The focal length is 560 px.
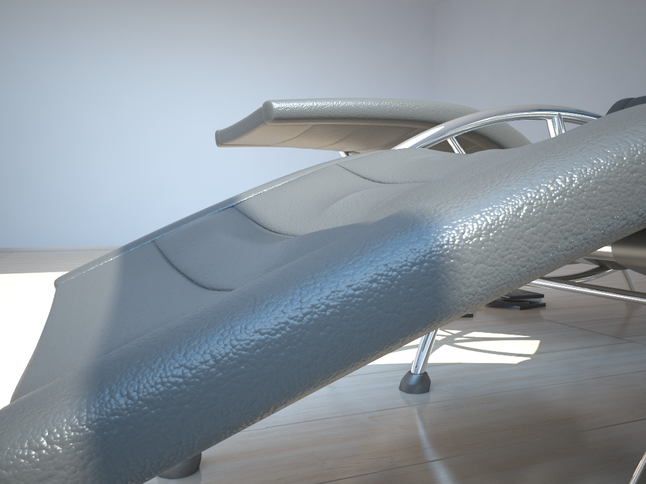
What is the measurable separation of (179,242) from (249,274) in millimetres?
367

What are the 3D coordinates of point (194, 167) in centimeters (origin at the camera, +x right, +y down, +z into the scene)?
(-135, -78, 590)

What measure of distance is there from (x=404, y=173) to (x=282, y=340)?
0.51 metres

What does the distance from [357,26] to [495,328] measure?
208 inches

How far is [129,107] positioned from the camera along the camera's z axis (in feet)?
18.4

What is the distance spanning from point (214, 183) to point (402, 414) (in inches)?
200

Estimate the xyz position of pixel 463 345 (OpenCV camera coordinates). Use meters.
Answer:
(0.46, 0.34, 1.81)

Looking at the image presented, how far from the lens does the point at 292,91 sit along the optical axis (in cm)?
626

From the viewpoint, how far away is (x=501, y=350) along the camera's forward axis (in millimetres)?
1752

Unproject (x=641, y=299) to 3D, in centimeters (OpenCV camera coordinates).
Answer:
(45, 8, 78)

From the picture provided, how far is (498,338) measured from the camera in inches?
75.3

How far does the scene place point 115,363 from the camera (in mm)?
262

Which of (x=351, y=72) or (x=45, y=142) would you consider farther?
(x=351, y=72)

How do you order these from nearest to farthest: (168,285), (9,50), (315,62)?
(168,285)
(9,50)
(315,62)

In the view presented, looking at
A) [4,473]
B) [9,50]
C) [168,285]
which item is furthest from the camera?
[9,50]

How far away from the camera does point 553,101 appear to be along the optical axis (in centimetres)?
519

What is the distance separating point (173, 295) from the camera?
45cm

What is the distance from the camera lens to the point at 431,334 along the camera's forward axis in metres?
1.37

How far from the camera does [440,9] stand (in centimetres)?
682

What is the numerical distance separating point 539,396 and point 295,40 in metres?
5.62

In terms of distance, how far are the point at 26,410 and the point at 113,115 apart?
5.82 metres

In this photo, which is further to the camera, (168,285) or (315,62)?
(315,62)

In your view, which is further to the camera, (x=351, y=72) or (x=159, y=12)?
(x=351, y=72)
